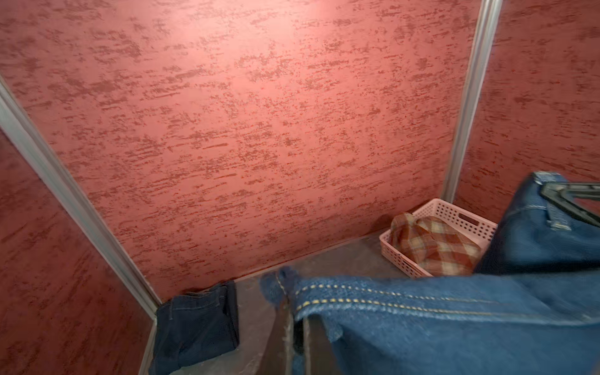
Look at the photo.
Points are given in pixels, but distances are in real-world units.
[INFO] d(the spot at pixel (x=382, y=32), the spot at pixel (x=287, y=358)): 697 millimeters
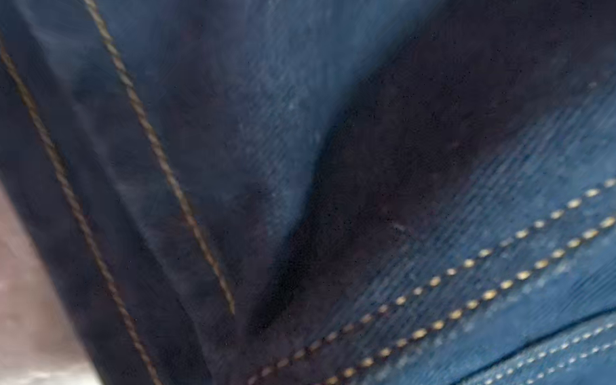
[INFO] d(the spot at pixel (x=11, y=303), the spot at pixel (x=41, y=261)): 14 millimeters
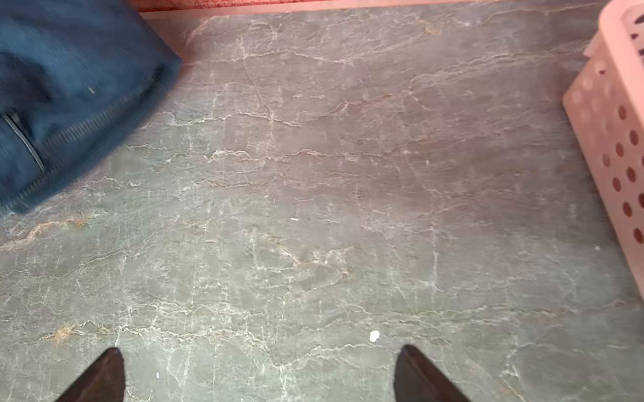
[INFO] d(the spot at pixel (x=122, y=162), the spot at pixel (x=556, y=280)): 373 millimeters
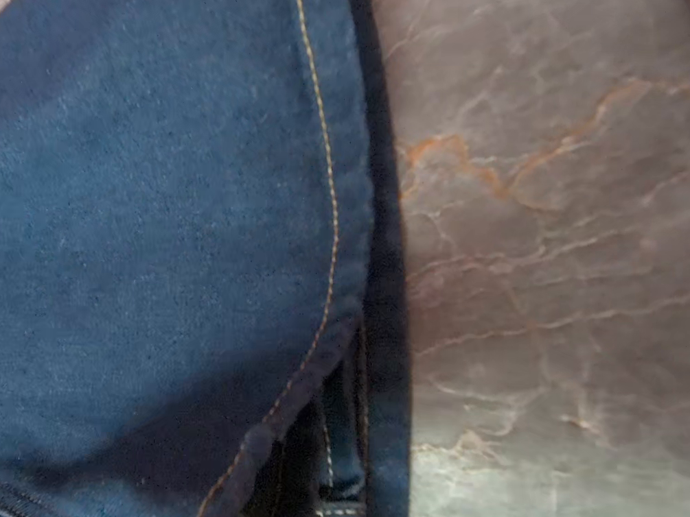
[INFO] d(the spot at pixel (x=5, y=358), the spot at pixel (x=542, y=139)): 210 millimeters
